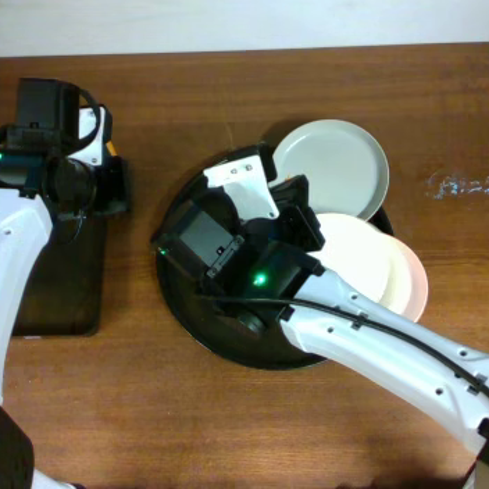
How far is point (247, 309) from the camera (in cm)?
54.2
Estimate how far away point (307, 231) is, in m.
0.658
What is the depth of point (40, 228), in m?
0.540
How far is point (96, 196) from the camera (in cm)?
69.9
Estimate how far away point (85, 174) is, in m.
0.671
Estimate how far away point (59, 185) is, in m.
0.562
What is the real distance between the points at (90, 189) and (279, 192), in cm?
20.2
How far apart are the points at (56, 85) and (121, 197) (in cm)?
15.5
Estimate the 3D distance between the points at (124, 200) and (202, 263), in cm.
17.8
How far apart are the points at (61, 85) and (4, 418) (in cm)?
32.8
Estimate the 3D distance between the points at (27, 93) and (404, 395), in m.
0.434
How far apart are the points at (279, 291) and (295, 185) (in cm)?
21.1
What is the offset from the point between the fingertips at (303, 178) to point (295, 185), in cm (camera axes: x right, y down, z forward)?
-1.2, 1.1, -3.5
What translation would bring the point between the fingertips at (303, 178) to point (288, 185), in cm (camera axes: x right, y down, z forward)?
-2.2, 1.3, -5.7
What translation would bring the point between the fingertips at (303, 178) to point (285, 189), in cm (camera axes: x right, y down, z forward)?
-2.6, 1.9, -7.1
